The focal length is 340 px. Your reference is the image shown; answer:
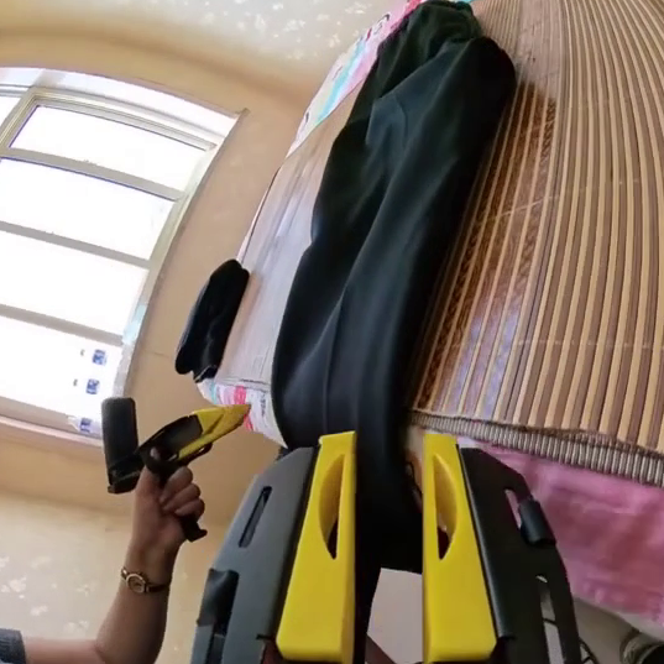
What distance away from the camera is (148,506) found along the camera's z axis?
12.39 inches

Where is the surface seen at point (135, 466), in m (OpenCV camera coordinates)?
(-0.223, 0.130, 0.331)

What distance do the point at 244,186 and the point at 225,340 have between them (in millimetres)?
1231

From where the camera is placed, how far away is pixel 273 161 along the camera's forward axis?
1884 millimetres

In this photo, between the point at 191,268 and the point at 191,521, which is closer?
the point at 191,521

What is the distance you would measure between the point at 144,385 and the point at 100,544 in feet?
2.478

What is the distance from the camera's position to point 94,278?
1628 millimetres

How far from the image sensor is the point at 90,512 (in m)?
1.289

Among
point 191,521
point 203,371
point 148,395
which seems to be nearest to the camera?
point 191,521

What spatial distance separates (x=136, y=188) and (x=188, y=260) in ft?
1.917

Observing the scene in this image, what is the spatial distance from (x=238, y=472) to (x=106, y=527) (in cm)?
71.5

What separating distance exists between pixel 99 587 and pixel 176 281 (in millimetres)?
1354

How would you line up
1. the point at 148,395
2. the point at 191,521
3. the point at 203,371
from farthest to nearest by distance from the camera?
the point at 148,395, the point at 203,371, the point at 191,521

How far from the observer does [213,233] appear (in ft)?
5.740

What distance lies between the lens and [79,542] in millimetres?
1017

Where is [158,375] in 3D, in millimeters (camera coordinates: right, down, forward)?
(-845, 161, 1595)

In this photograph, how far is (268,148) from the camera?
1.879 metres

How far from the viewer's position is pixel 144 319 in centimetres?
159.1

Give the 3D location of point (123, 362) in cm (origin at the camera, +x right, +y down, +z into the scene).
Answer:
(-103.3, 8.5, 157.6)

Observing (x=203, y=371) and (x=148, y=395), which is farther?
(x=148, y=395)

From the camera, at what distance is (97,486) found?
139.2 centimetres

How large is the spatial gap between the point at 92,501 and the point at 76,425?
382 mm
